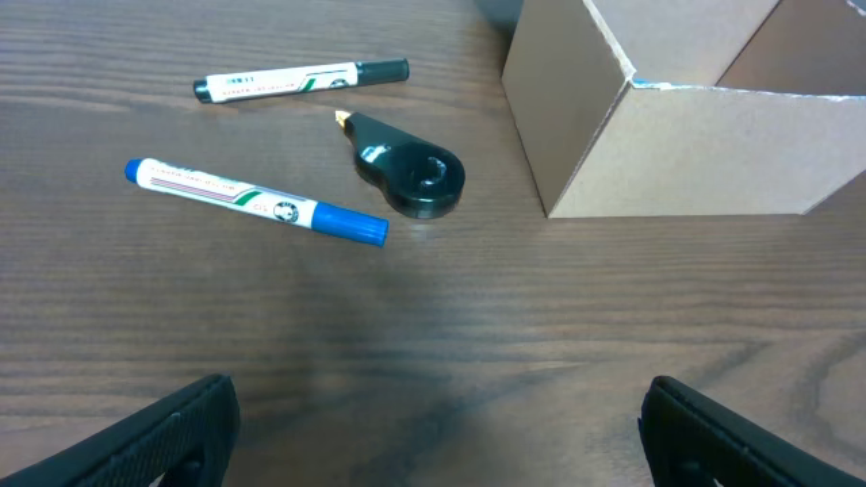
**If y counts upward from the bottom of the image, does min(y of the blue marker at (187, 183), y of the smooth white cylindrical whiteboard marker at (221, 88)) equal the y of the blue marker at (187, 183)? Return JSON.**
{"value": "yes"}

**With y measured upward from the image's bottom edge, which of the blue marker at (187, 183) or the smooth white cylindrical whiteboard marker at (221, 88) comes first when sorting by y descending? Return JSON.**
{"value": "the smooth white cylindrical whiteboard marker"}

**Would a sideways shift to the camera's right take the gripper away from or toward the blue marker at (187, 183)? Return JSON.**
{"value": "away from"}

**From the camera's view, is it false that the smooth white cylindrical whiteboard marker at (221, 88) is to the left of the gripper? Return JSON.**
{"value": "no"}

